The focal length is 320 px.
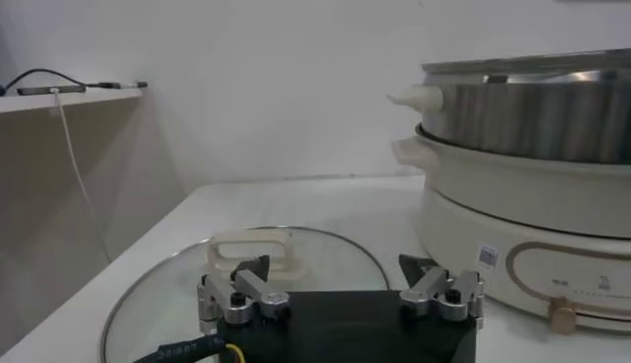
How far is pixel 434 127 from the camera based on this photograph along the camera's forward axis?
331 millimetres

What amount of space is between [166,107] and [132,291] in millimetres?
432

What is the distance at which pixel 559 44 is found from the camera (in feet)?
1.930

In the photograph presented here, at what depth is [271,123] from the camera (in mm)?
668

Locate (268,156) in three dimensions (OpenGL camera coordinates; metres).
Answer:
(-0.106, 0.060, -0.690)

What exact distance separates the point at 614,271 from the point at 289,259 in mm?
268

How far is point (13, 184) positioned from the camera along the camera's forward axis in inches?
29.28

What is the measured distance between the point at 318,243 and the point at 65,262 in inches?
29.54

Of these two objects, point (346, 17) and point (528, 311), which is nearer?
point (528, 311)

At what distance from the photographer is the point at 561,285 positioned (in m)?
0.260

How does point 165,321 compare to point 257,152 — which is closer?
point 165,321

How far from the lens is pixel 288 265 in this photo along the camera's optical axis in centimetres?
33.1

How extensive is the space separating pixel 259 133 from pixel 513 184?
20.08 inches

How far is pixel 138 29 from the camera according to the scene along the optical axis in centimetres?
62.3

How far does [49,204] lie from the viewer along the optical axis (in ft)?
2.480

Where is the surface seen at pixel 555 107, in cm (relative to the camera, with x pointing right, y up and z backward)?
(16.8, 5.5, -22.7)

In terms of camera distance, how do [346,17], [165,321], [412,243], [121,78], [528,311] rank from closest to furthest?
[528,311], [165,321], [412,243], [346,17], [121,78]

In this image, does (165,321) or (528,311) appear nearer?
(528,311)

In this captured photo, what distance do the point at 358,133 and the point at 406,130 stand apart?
9.8 centimetres

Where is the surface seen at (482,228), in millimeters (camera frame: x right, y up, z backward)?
(150, -40, -294)

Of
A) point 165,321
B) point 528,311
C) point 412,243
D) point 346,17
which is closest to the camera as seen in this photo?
point 528,311

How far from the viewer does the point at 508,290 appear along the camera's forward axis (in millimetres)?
289

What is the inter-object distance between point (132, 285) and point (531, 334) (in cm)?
40.3
